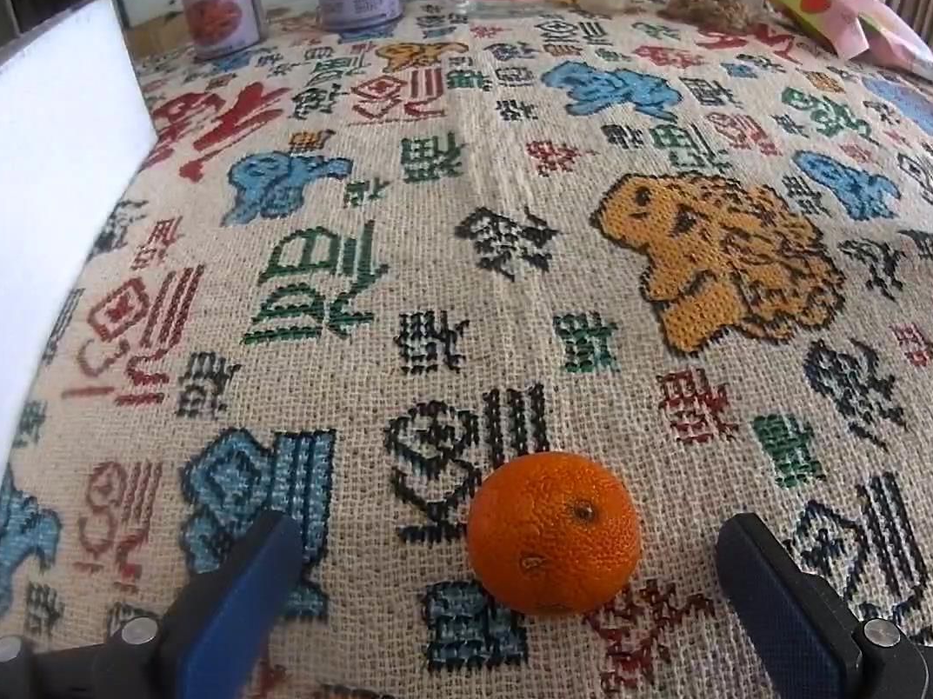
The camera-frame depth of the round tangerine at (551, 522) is 0.091 meters.
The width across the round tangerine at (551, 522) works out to 0.032 meters.
